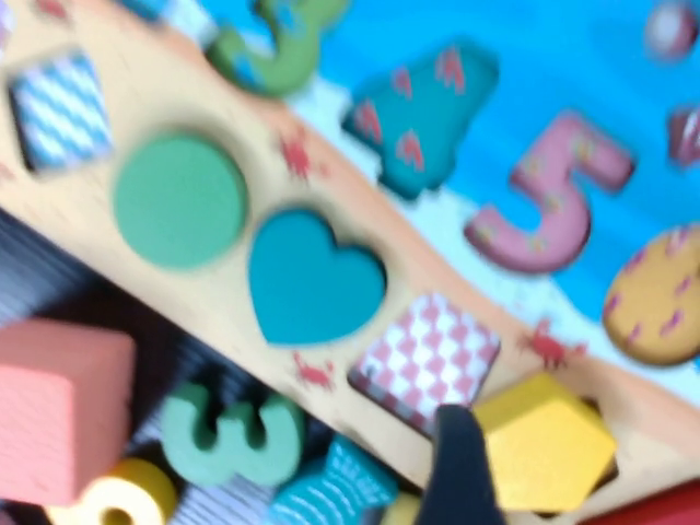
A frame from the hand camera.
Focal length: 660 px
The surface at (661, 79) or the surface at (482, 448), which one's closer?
That would be the surface at (482, 448).
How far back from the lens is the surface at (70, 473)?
Depth: 0.180 m.
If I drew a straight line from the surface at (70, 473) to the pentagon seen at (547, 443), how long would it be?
Around 0.125 m.
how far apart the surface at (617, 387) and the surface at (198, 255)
Around 0.110 m, point to point.
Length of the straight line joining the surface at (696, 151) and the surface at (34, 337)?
Roughly 0.175 m.
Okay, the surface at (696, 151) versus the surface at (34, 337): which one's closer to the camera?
The surface at (696, 151), by the look of it.
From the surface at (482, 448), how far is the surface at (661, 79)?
Approximately 0.097 m.
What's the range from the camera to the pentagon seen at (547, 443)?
I'd estimate 0.163 m.
